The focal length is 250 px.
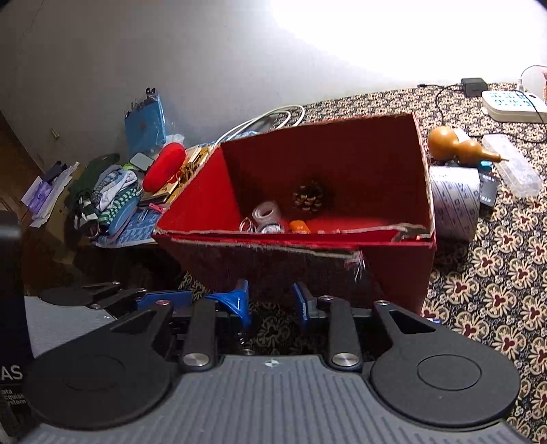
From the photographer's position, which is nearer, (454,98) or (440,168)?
(440,168)

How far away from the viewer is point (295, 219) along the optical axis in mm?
366

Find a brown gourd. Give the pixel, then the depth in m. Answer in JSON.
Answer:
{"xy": [458, 144], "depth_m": 0.275}

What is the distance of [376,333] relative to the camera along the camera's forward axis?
7.5cm

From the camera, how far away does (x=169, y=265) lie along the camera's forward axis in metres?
1.132

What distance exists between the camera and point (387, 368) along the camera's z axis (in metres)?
0.049

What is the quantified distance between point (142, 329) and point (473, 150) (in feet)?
1.251

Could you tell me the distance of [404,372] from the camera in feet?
0.153

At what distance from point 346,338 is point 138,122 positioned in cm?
97.9

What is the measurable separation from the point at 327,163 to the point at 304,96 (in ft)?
1.402

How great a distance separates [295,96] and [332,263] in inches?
24.50

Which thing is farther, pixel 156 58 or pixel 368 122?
pixel 156 58

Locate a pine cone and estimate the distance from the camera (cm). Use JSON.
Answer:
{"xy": [308, 197], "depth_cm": 33.8}

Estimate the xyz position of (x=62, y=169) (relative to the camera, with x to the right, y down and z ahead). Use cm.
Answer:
(-103.9, -26.6, 91.8)

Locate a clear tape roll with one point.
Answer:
(267, 212)

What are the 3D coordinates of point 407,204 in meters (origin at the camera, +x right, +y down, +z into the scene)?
(0.173, -0.024, 0.295)

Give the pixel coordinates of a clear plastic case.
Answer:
(513, 164)

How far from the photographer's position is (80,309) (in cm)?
11.5

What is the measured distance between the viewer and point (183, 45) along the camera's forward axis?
600 mm

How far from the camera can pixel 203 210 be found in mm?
342

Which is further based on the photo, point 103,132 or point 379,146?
point 103,132

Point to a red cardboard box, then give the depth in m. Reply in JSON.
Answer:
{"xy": [429, 252], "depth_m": 0.133}
